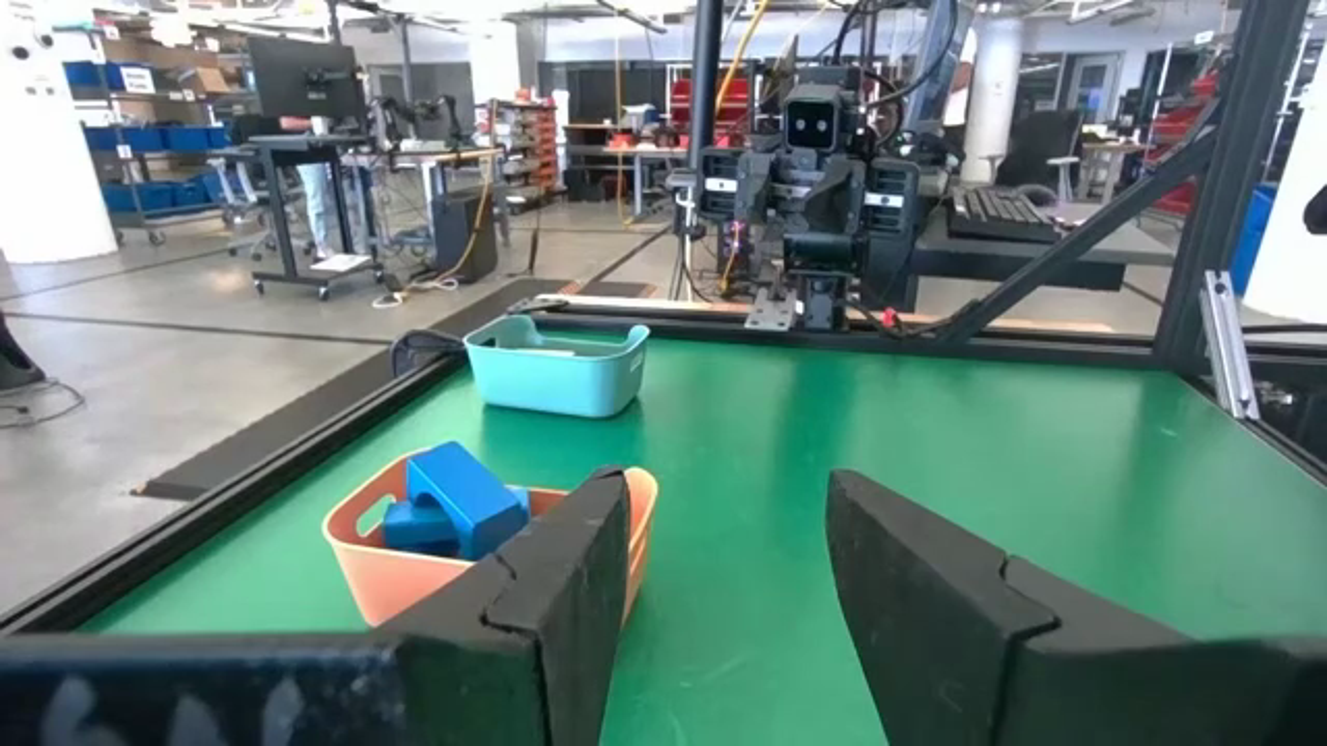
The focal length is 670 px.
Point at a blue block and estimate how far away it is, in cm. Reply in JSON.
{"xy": [417, 525], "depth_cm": 33.8}
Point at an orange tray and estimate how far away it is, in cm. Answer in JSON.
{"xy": [394, 577], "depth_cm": 31.1}
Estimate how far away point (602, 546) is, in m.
0.082
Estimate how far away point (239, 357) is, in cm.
292.7
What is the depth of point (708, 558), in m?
0.350
